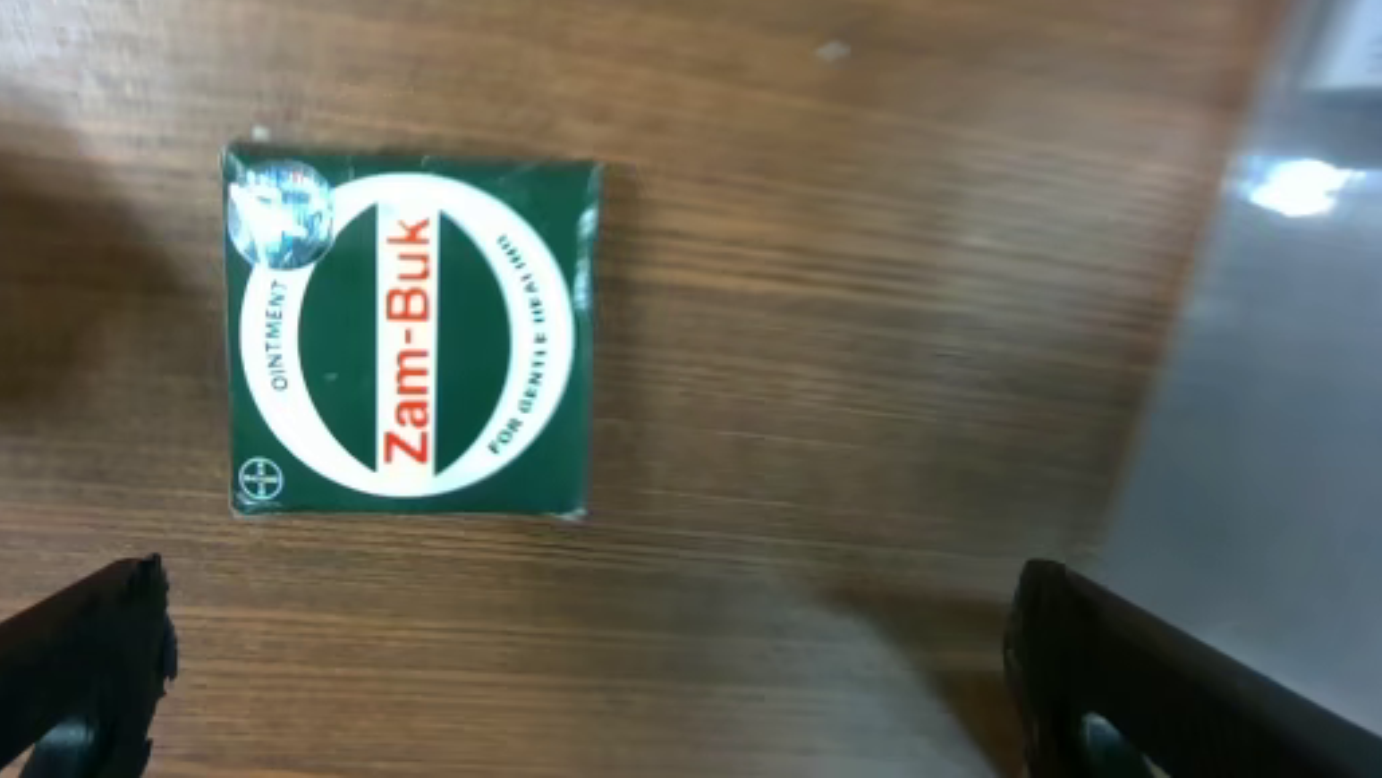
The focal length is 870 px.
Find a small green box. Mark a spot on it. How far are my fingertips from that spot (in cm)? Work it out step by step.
Where the fingertips would meet: pixel (587, 606), depth ≈ 9.5 cm
Small green box: pixel (411, 339), depth ≈ 14.8 cm
Ahead = object depth - fingertip depth = 14.8 - 9.5 = 5.3 cm
Right of the fingertips ≈ -3.0 cm
Down from the fingertips ≈ -2.7 cm
Distance = √(ahead² + right² + down²) = √(5.3² + (-3.0)² + (-2.7)²) = 6.7 cm
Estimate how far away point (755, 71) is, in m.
0.172
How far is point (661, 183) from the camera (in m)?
0.174
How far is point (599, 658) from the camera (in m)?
0.194
